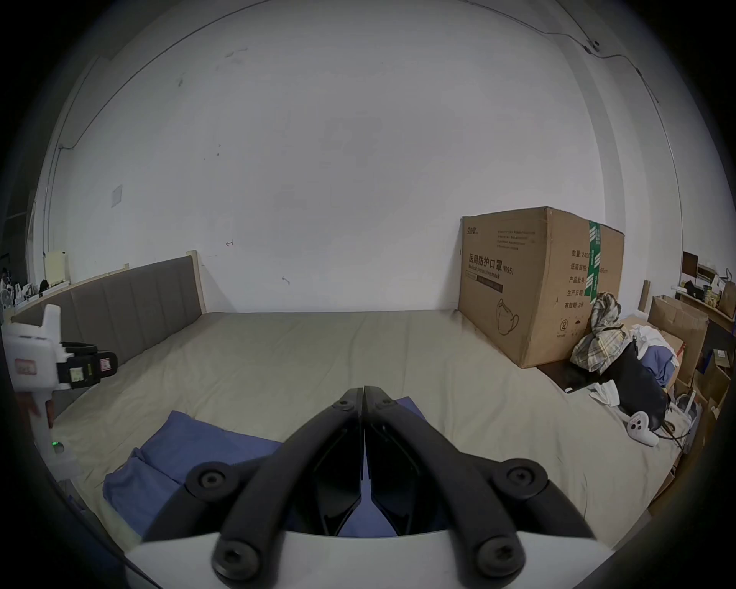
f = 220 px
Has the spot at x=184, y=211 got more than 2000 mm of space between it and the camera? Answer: nope
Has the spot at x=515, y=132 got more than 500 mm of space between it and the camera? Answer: yep
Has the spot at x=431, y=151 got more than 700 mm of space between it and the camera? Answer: yep
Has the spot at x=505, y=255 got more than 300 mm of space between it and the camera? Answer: yep
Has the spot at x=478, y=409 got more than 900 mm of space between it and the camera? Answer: nope
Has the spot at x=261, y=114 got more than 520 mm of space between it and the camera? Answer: yep
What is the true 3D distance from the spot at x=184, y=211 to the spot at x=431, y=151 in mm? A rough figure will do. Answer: 1459 mm
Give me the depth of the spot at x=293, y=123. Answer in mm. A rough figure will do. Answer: 871 mm
